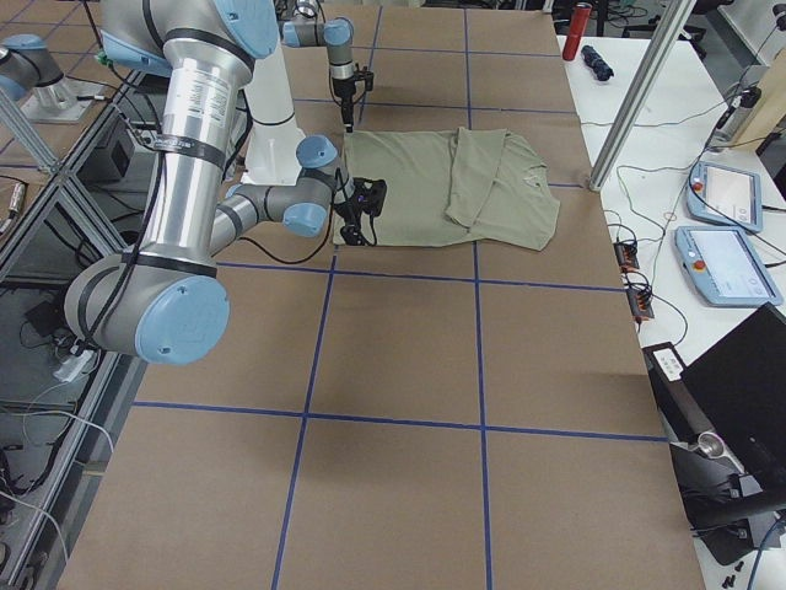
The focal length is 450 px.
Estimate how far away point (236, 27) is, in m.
0.576
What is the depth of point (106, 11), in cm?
63.2
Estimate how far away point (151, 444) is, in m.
0.985
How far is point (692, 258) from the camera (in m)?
1.375
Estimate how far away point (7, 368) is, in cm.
188.1
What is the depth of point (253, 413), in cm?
102.7
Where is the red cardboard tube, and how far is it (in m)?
(580, 20), 1.956 m
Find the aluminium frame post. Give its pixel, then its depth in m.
(674, 20), 1.021 m
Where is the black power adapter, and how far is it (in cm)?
(665, 363), 113.8 cm
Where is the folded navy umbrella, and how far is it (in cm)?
(596, 62), 203.1 cm
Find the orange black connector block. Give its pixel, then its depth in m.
(625, 251), 1.377 m
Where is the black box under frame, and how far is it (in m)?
(105, 164), 2.386 m
